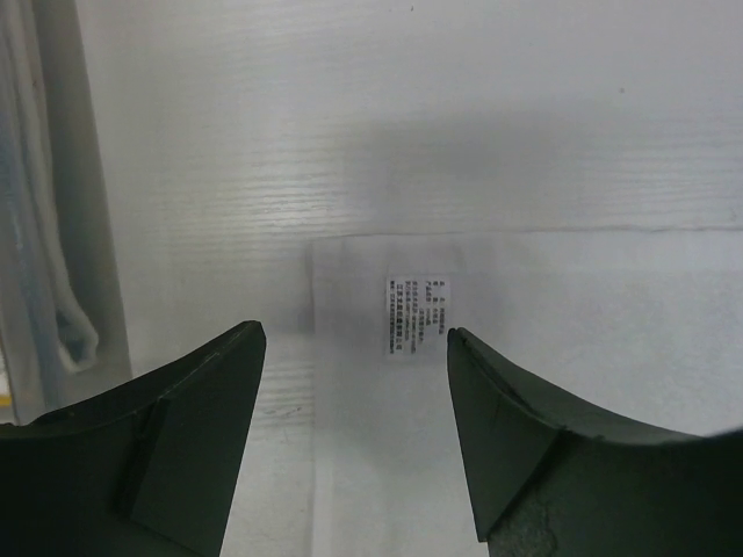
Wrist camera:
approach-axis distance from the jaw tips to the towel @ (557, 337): 22 mm.
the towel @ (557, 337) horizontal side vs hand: Right.
